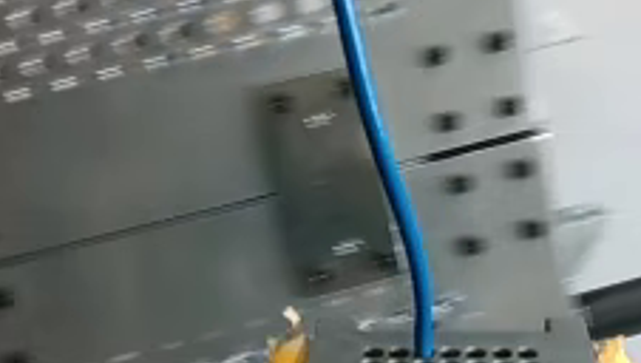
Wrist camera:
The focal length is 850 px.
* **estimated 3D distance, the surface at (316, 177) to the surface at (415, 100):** 0.058 m
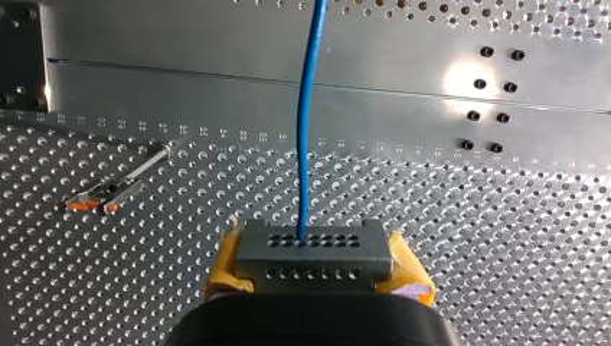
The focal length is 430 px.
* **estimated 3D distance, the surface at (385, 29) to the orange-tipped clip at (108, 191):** 0.280 m
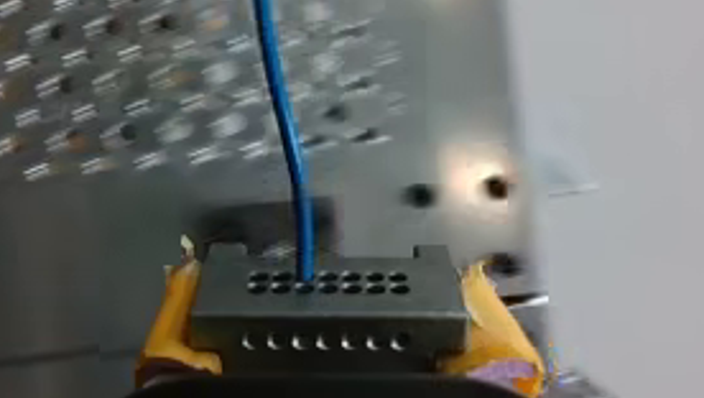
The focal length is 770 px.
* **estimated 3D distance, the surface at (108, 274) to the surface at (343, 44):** 0.123 m
